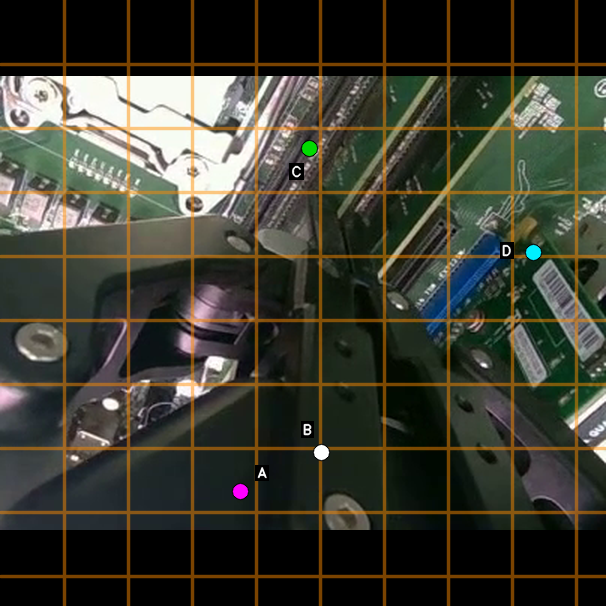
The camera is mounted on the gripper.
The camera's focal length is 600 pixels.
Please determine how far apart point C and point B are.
11.3 centimetres
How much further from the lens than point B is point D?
9.2 centimetres
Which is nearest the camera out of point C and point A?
point A
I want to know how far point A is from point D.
12.4 centimetres
